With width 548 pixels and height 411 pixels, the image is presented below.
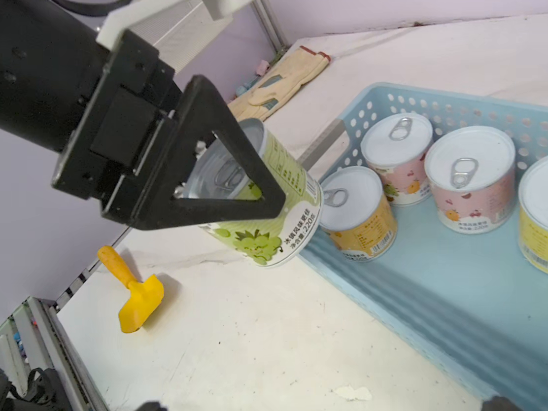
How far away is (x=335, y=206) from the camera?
332 millimetres

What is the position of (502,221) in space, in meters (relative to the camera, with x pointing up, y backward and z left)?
(-0.014, -0.287, -0.218)

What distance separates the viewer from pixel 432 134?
1.049 ft

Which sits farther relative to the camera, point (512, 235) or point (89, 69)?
point (512, 235)

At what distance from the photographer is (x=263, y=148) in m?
0.199

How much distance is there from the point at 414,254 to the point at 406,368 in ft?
0.346

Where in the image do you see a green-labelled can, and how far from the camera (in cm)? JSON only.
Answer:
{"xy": [256, 243], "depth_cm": 21.4}

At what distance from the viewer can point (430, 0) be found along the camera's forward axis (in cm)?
53.2

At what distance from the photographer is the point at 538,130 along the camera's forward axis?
25.7 centimetres

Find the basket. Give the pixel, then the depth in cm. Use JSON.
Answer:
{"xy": [485, 284], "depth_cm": 26.6}

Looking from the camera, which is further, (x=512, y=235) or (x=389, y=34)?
(x=389, y=34)

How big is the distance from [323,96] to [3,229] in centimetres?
57.8

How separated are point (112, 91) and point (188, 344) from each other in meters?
0.329

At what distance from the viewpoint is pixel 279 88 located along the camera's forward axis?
66.1 centimetres

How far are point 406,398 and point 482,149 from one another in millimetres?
212

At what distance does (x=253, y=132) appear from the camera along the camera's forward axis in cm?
21.9

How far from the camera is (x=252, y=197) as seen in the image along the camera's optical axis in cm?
19.6

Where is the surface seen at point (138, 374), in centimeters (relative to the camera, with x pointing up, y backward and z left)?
(-19.2, -41.7, 16.0)
